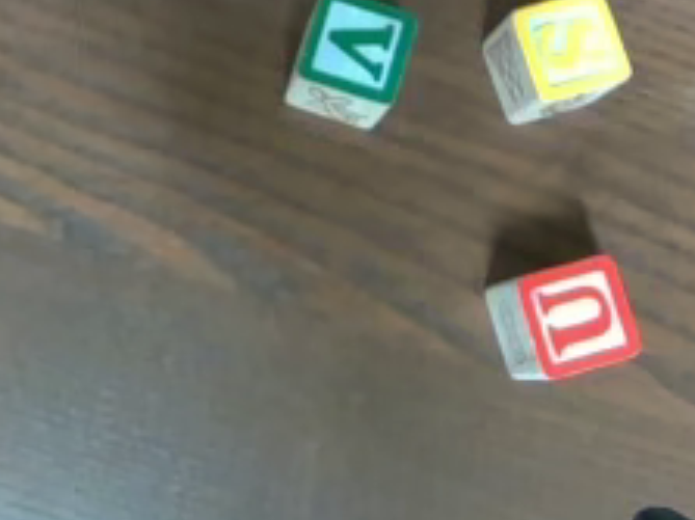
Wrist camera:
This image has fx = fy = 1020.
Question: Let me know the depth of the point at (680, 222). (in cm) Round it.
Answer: 35cm

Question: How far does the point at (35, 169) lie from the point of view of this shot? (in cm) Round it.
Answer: 31cm

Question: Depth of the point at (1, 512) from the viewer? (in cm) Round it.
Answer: 30cm

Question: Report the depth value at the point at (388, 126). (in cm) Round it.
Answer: 33cm

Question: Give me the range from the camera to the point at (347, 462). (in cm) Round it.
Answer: 32cm

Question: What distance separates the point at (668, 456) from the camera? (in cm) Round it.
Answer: 34cm

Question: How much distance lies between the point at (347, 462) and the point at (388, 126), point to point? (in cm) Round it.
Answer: 11cm

